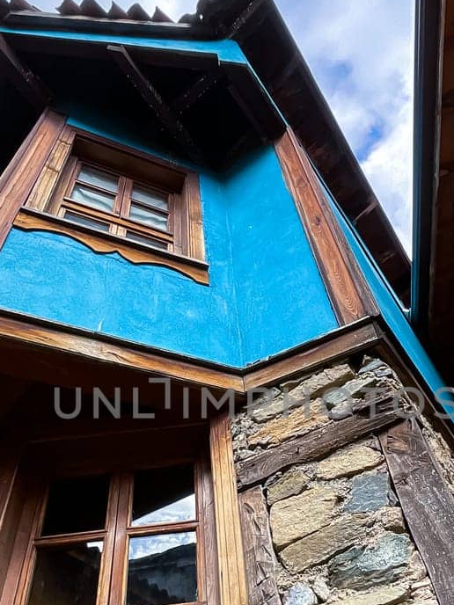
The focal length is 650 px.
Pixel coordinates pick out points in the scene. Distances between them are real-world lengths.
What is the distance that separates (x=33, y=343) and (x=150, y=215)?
7.98 feet

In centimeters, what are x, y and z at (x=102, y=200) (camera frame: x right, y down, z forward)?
(-95, -75, 524)

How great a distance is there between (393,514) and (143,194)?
3.92 m

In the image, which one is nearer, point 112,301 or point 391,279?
point 112,301

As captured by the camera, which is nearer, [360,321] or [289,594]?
[289,594]

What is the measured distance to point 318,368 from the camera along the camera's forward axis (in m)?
3.29

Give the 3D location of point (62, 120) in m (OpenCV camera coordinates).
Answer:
(-1.35, -1.45, 5.76)

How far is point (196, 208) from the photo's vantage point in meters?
5.50

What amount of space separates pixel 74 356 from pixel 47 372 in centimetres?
18

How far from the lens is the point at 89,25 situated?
21.0ft

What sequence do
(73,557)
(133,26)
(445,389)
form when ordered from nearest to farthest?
(73,557) → (445,389) → (133,26)

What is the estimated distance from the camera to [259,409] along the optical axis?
3.27m

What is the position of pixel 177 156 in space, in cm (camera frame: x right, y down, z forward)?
(-44, -128, 626)

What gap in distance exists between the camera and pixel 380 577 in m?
2.19

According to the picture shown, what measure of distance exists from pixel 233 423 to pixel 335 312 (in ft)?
2.87

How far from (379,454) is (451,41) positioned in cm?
382

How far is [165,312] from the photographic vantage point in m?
3.85

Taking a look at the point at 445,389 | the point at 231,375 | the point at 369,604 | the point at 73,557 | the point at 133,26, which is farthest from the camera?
the point at 133,26

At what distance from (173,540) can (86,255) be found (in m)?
1.92

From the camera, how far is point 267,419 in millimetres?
3170

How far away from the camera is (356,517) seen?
245cm

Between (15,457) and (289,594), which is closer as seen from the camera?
(289,594)

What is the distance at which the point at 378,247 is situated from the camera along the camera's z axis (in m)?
7.49
